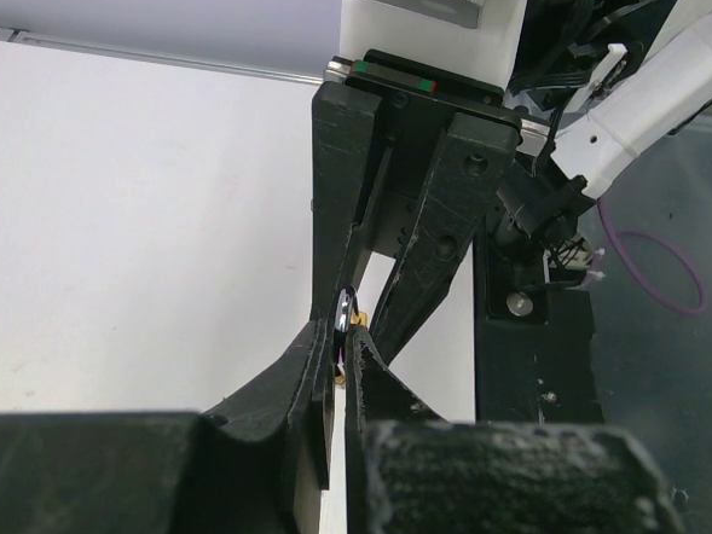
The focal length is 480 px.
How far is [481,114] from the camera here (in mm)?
153

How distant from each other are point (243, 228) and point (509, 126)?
44.5cm

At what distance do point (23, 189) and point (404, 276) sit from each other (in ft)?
1.855

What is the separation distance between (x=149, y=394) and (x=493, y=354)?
35.9cm

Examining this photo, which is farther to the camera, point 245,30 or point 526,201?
point 245,30

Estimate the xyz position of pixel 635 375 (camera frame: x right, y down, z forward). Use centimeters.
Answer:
(31.1, 12.1, 52.0)

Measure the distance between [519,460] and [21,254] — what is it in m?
0.615

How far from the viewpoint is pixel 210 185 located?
0.584 metres

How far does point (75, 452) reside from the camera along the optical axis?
32 millimetres

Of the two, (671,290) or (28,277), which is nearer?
(28,277)

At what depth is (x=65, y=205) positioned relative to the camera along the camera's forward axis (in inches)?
21.66

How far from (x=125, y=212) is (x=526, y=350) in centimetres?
48.7

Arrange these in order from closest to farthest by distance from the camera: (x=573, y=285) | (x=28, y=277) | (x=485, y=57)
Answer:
(x=485, y=57) < (x=28, y=277) < (x=573, y=285)

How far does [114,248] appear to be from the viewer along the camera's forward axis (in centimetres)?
53.0

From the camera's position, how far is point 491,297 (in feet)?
1.776

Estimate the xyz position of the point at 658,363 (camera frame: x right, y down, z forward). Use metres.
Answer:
(0.343, 0.109, 0.530)

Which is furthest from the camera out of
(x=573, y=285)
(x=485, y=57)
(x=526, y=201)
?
(x=573, y=285)

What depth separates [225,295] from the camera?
1.692 ft

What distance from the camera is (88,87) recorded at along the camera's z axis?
2.104 feet

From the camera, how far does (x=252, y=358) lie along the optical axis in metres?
0.485

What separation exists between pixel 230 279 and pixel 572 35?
40.9cm

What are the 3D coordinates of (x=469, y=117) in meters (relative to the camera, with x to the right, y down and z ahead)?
(0.036, -0.048, 0.153)

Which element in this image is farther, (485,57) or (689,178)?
(689,178)
